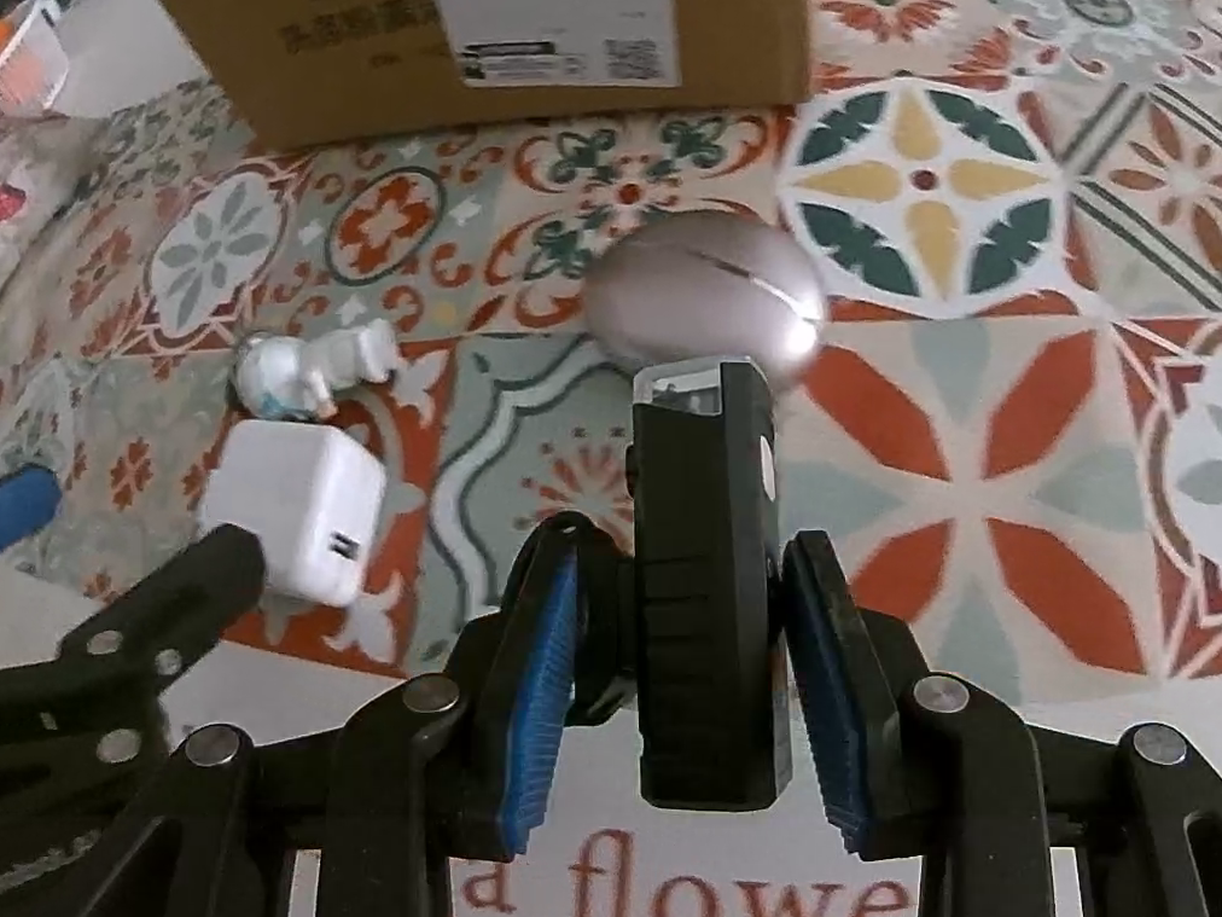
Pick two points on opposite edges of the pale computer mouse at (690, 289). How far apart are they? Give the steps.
True size ≈ 6.2 cm
Opposite edges: (587, 272), (826, 313)
Size in pixels = √((826 − 587)² + (313 − 272)²) = 242 px
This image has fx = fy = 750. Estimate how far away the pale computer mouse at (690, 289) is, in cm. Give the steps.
Depth = focal length × true size ÷ size in pixels = 750 × 6.2 ÷ 242 = 19.2 cm
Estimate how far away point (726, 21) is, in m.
0.20
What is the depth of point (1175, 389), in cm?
16.6
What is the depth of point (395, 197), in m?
0.25
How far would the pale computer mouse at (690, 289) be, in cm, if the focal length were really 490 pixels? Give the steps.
Depth = focal length × true size ÷ size in pixels = 490 × 6.2 ÷ 242 = 12.6 cm
